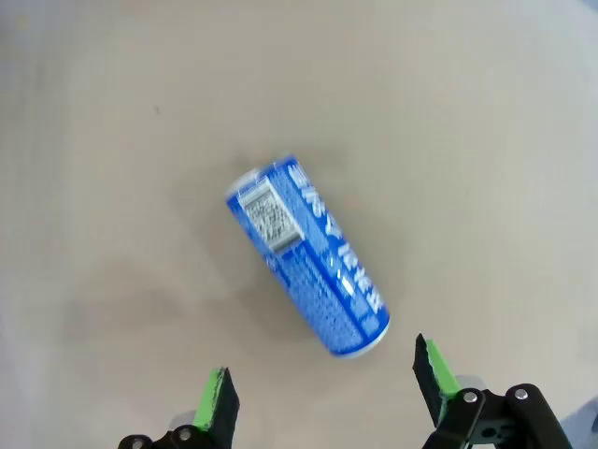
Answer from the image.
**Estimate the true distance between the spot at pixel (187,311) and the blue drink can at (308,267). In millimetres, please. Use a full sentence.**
Measured in 3D, the distance from the spot at pixel (187,311) to the blue drink can at (308,267) is 104 millimeters.

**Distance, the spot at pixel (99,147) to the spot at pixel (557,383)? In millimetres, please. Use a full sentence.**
Going straight from the spot at pixel (99,147) to the spot at pixel (557,383) covers 551 millimeters.

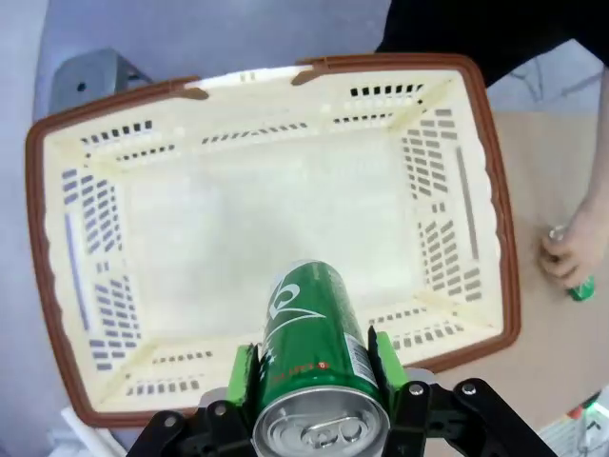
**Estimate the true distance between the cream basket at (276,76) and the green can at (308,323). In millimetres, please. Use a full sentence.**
Measured in 3D, the distance from the cream basket at (276,76) to the green can at (308,323) is 186 millimeters.

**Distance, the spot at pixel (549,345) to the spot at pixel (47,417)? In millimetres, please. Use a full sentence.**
Going straight from the spot at pixel (549,345) to the spot at pixel (47,417) covers 981 millimeters.

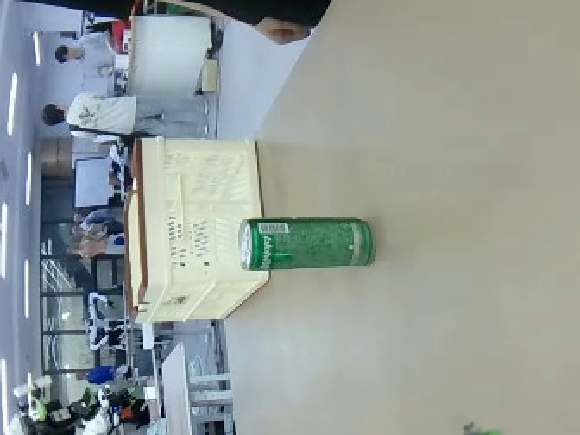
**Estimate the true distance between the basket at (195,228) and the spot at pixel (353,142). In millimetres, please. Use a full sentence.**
Measured in 3D, the distance from the basket at (195,228) to the spot at pixel (353,142) is 349 millimeters.

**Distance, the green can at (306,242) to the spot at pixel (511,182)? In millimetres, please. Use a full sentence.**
Going straight from the green can at (306,242) to the spot at pixel (511,182) covers 248 millimeters.

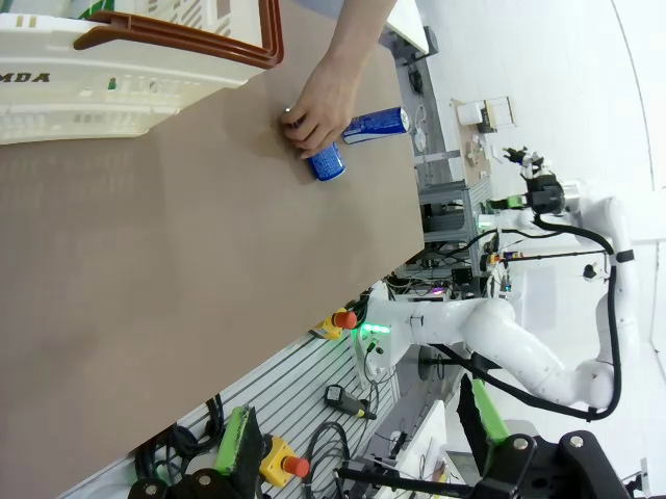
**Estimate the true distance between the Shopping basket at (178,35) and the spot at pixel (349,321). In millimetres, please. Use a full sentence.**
Measured in 3D, the distance from the Shopping basket at (178,35) to the spot at pixel (349,321) is 744 millimeters.

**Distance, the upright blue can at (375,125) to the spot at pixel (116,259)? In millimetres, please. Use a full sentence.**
Going straight from the upright blue can at (375,125) to the spot at pixel (116,259) covers 576 millimeters.

